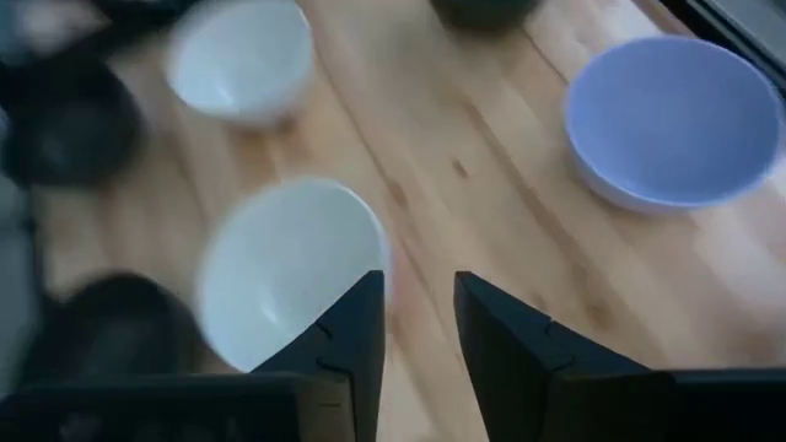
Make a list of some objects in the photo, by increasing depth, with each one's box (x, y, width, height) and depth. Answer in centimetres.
blue bowl: [565, 37, 219, 175], 35.7 cm
white bowl: [196, 178, 196, 194], 36.0 cm
black bowl: [17, 274, 181, 113], 36.6 cm
white bowl: [167, 0, 146, 126], 45.6 cm
black bowl: [2, 64, 139, 121], 46.3 cm

